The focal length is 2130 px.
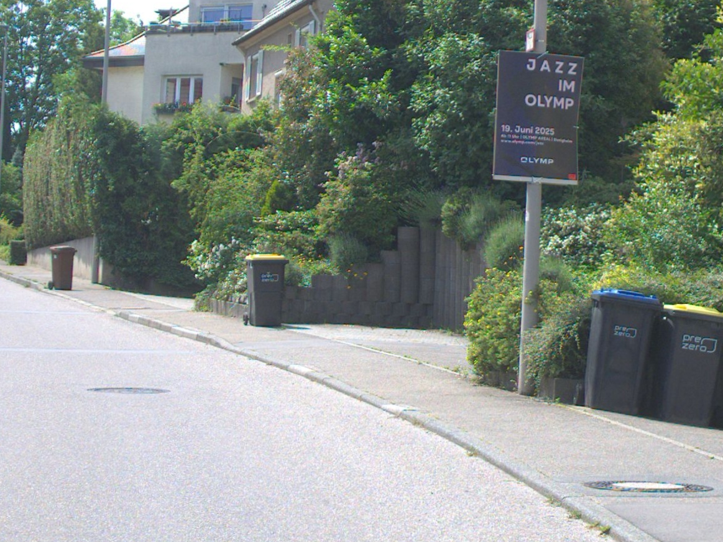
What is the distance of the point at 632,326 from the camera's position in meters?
18.7

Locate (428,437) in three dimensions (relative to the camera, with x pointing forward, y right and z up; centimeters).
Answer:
(1710, 53, -133)

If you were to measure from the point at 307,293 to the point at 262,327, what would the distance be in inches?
48.9

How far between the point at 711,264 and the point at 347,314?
43.8ft

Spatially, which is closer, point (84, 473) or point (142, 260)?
point (84, 473)

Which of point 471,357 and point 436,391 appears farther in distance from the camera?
point 471,357

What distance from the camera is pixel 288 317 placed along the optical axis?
32.0 m

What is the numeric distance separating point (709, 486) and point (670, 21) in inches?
862

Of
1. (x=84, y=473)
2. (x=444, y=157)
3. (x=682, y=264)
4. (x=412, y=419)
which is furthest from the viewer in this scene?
(x=444, y=157)

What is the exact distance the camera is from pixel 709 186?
21.3 metres

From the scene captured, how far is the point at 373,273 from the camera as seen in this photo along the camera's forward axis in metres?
33.6

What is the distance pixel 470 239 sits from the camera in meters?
32.3

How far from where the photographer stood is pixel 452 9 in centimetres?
3326

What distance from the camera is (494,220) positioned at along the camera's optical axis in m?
31.5

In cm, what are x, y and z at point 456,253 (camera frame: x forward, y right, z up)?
(3366, 151, 27)

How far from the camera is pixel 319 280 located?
33.4 m

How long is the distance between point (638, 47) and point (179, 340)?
8.48 metres

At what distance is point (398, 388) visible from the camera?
21706 millimetres

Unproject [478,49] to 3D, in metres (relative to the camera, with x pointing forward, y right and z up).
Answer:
(32.48, 1.80, 3.36)

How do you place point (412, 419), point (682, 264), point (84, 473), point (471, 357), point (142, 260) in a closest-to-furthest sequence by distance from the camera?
1. point (84, 473)
2. point (412, 419)
3. point (682, 264)
4. point (471, 357)
5. point (142, 260)

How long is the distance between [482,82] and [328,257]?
4252mm

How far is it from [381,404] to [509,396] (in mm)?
1330

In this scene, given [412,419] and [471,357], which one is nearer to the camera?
[412,419]
